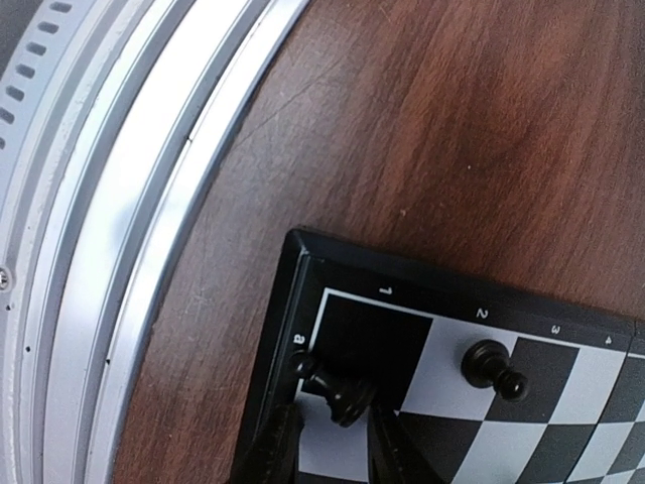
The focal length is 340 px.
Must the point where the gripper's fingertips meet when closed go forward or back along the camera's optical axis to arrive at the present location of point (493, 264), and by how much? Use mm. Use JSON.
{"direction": "forward", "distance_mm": 18}

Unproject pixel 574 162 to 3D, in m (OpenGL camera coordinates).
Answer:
(0.097, 0.030, -0.108)

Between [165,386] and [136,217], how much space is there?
0.208 feet

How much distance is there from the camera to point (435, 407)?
0.096 m

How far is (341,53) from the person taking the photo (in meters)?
0.105

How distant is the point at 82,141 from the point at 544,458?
0.219 m

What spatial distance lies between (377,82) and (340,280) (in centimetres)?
6.6

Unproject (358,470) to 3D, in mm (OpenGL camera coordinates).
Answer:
(10, -77, -96)

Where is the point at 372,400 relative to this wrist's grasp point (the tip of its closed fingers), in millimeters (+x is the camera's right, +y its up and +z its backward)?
(11, 7, 0)

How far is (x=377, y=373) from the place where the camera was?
9.4 cm

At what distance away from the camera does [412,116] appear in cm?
10.6

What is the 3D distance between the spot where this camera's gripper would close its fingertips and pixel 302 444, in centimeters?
1.5

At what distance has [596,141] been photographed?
0.108 meters

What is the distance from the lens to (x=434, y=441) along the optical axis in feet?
0.316

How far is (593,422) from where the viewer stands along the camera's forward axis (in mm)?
99

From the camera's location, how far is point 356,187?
0.353ft

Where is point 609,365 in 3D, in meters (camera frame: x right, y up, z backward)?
(0.111, -0.050, -0.097)

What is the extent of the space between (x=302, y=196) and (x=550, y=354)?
10.0 cm

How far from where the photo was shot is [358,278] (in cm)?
9.3

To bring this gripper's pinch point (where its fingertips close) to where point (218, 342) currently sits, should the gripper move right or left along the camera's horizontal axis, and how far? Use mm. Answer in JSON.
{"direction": "left", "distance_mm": 39}

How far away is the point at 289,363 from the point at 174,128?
0.084 metres

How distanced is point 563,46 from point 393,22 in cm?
7.7
